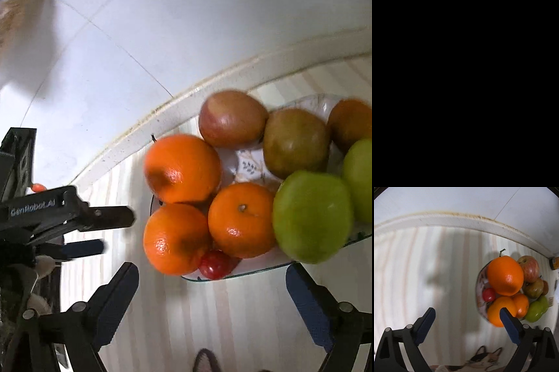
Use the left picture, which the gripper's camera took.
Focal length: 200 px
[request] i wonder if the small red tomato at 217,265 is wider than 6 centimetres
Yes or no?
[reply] No
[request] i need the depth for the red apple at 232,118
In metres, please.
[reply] It's roughly 0.162 metres from the lens.
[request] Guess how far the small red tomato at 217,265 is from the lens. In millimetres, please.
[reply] Its depth is about 161 millimetres.
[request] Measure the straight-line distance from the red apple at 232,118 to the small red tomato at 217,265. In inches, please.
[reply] I'd say 4.9 inches.
